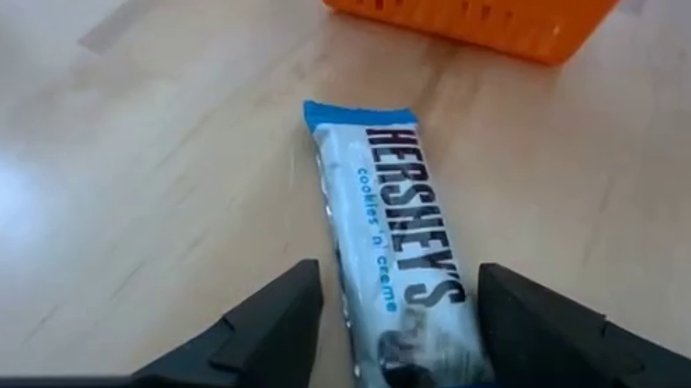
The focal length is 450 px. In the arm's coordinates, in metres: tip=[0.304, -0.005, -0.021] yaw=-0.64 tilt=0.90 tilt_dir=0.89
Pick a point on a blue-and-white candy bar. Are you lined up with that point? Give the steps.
Blue-and-white candy bar: pixel (399, 263)
Spot straight below the gripper: (400, 283)
Error right in the image ≈ -0.002 m
Error up in the image ≈ -0.001 m
Image right, in the arm's axes = (cos(yaw), sin(yaw)) = (cos(-0.64), sin(-0.64)) = (0.802, -0.597)
Image up, in the arm's axes = (-sin(yaw), cos(yaw)) = (0.597, 0.802)
Move = error right × image right + error up × image up = -0.002 × (0.802, -0.597) + (-0.001) × (0.597, 0.802) = (-0.002, 0.000) m
Target = tip + move = (0.304, -0.005) + (-0.002, 0.000) = (0.302, -0.005) m
Length of the move = √((-0.002)² + 0.000²) = 0.002 m
Lined up (within 0.02 m)? 0.002 < 0.02, so yes
